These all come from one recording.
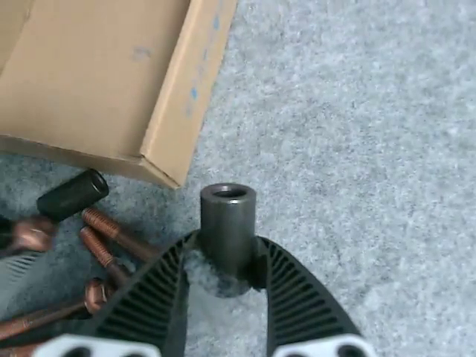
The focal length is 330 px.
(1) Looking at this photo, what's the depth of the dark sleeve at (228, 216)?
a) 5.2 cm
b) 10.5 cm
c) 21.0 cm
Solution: b
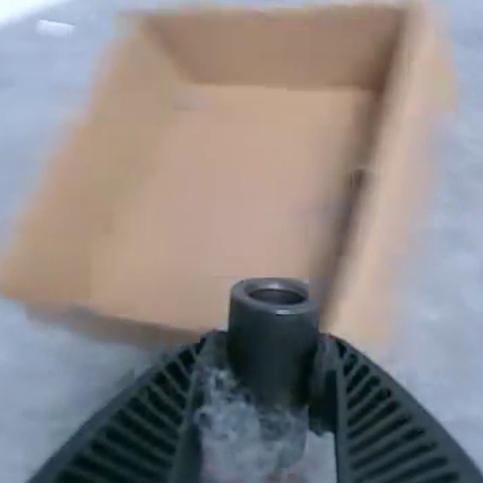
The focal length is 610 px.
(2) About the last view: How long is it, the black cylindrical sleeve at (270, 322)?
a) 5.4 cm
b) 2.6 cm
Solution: b
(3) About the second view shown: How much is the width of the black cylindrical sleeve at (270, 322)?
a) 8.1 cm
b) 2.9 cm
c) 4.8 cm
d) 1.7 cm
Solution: d
